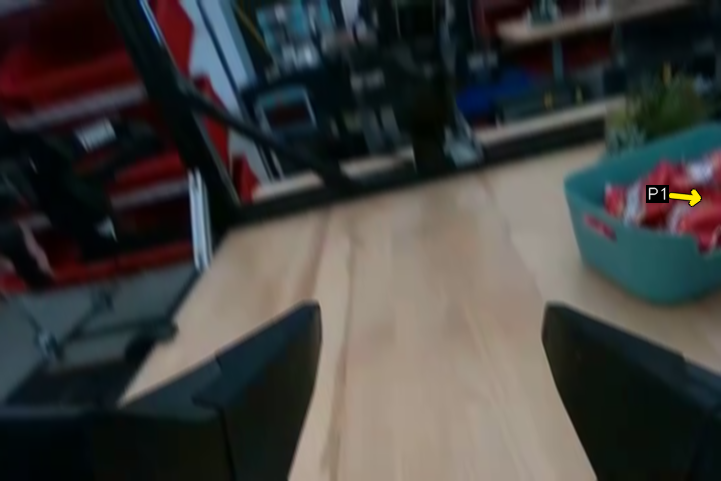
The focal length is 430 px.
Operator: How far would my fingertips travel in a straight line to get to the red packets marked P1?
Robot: 34.2 cm
